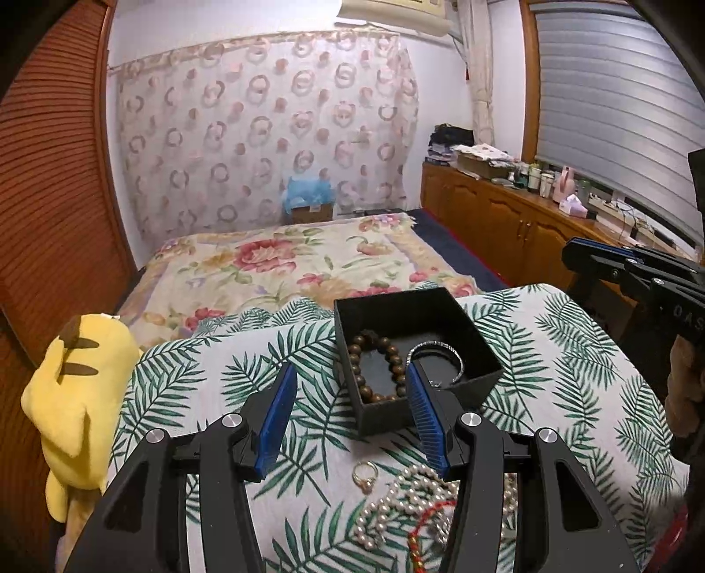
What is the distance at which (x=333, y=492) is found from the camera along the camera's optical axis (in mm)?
172

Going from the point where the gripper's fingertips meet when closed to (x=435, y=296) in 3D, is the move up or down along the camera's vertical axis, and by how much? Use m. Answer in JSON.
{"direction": "up", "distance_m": 0.039}

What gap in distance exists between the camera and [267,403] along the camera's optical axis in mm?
88

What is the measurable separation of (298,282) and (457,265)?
0.62 metres

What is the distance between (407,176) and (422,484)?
2.29 meters

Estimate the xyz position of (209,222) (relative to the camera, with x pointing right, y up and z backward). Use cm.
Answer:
(-109.1, 58.9, -179.8)

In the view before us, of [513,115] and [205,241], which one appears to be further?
[513,115]

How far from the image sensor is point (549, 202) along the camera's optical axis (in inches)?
46.93

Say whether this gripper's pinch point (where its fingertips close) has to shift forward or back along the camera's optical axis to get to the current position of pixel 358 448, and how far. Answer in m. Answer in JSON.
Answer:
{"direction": "forward", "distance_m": 0.075}

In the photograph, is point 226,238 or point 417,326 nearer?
point 417,326

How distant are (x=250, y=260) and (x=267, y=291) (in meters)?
0.27

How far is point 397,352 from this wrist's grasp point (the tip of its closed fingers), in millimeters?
158

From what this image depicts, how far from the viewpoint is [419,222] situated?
1.38m

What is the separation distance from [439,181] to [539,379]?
202.3cm

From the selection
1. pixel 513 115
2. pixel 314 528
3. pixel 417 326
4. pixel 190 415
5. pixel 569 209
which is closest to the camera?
pixel 314 528

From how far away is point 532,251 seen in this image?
1.24 m

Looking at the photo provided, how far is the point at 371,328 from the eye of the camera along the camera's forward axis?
0.973 feet

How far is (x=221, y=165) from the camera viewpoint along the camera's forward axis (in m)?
1.60

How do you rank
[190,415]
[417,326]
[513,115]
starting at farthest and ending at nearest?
[513,115] > [417,326] > [190,415]

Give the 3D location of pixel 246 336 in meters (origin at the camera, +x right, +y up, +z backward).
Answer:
(-0.128, -0.043, -0.308)

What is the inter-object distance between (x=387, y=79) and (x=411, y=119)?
1.295 ft

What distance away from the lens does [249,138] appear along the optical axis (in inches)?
61.82

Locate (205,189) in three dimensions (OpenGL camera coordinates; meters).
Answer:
(-1.070, 0.806, -1.653)

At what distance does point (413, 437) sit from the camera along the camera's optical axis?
211 mm

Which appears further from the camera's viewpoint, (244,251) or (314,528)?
(244,251)

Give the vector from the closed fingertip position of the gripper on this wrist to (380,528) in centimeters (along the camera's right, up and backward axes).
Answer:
(2.0, -13.1, -1.4)

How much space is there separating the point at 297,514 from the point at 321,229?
4.090 ft
